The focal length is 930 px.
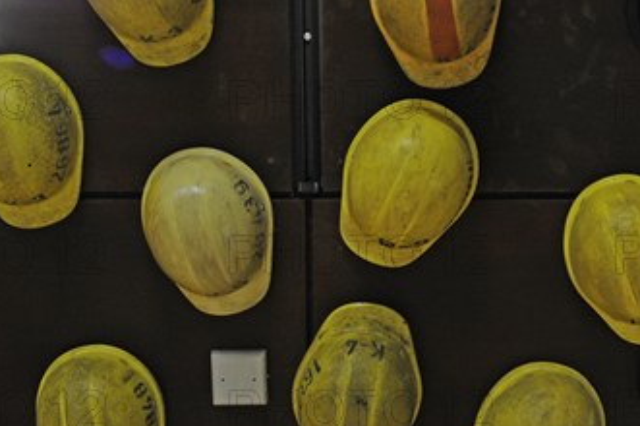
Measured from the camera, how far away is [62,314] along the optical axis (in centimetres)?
188

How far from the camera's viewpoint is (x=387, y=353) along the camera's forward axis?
1.67 meters

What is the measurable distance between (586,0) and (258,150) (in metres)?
0.67

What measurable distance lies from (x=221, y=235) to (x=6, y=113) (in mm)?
428

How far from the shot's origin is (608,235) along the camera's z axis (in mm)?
1582

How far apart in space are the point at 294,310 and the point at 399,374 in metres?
0.25

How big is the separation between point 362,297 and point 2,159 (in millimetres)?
684

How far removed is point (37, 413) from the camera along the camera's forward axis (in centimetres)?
183

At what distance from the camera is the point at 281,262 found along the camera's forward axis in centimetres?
179

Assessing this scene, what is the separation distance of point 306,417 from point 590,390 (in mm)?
537

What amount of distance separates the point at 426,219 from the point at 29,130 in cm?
71

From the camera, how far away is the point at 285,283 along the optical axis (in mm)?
1798

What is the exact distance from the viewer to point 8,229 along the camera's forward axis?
186cm

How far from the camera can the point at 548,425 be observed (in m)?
1.66

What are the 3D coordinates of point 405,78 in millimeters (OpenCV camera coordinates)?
(156, -247, 1707)

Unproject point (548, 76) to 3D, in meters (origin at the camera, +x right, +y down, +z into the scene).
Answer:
(0.42, -0.25, 1.70)

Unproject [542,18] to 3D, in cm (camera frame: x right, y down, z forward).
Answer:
(41, -36, 169)

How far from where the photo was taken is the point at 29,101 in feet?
5.53
